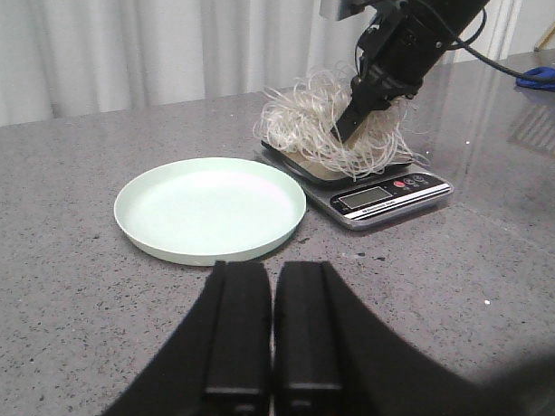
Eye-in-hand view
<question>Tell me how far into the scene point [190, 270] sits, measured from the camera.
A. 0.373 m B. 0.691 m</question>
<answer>A</answer>
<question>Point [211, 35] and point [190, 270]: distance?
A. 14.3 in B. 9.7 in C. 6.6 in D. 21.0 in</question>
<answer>D</answer>
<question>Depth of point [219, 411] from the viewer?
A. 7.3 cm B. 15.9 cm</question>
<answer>A</answer>
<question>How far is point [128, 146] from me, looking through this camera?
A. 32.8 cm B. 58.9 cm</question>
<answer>B</answer>
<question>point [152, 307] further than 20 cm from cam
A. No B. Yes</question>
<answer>B</answer>
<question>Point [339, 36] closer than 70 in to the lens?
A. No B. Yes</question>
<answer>B</answer>
